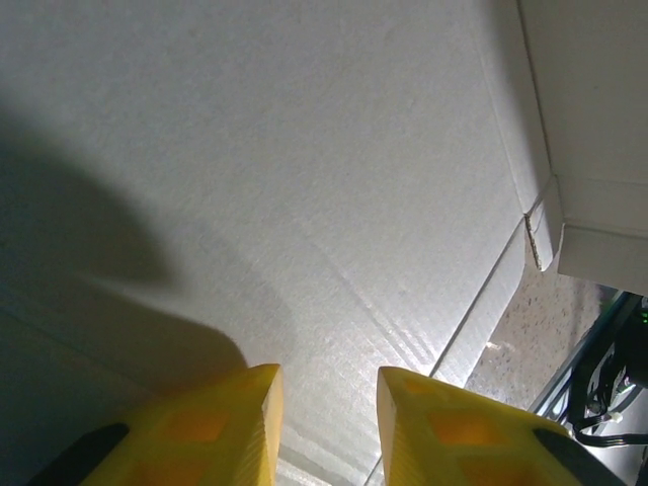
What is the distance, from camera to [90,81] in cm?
6.1

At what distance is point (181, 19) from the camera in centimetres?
6.8

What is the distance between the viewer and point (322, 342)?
4.24 inches

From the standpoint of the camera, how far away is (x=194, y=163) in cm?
7.5

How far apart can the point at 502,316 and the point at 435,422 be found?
131 mm

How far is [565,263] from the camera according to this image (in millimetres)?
216

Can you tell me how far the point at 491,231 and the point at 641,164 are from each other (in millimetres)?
65

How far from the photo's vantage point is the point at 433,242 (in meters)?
0.133

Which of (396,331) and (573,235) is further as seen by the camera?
(573,235)

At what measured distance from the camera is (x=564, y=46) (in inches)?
5.41

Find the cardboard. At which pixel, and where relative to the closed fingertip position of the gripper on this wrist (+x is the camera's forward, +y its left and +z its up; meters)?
[304,152], offset (-0.002, 0.006, 0.055)

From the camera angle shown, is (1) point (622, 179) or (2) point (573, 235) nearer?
(1) point (622, 179)

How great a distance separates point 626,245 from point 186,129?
8.36 inches

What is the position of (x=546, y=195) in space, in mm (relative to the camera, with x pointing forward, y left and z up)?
(185, -105, 22)

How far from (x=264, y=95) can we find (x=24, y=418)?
72mm

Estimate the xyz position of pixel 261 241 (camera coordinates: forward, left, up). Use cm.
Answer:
(8.8, 1.4, 0.0)

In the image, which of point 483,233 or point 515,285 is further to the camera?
point 515,285

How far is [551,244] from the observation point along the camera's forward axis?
0.203m
